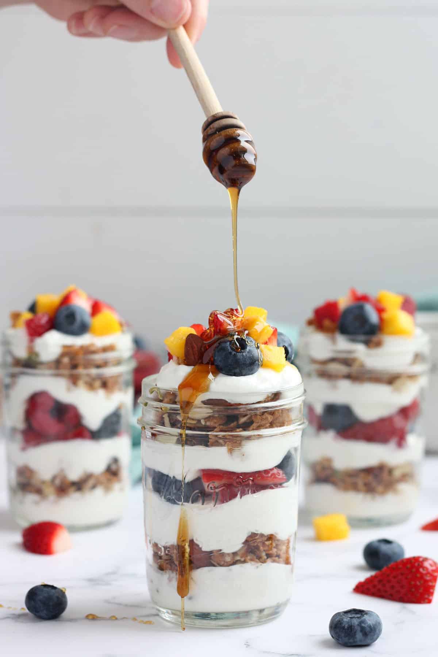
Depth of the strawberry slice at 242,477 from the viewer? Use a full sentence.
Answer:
Along the camera's viewing axis, the strawberry slice at 242,477 is 59.6cm out.
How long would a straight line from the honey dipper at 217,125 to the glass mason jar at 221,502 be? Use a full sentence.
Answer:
Measured point to point, the honey dipper at 217,125 and the glass mason jar at 221,502 are 18.9cm apart.
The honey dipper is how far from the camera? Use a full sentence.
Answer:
The honey dipper sits 61.8cm from the camera.
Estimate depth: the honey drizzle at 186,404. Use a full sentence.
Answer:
The camera sees the honey drizzle at 186,404 at a depth of 59.2cm.
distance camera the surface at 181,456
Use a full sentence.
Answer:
The distance between the lens and the surface at 181,456 is 59.9cm.
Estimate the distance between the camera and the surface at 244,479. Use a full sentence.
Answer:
The picture puts the surface at 244,479 at a depth of 59.7cm.
